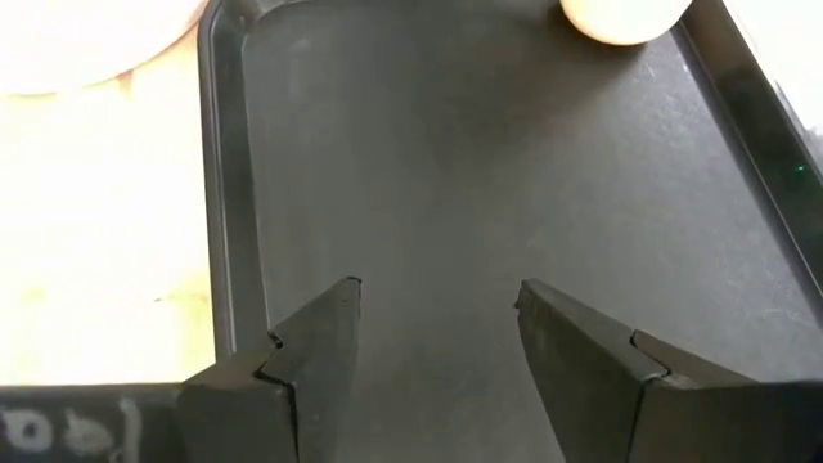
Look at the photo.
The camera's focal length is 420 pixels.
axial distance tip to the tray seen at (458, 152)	166 millimeters
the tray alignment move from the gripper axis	20 millimeters right, then 9 millimeters up
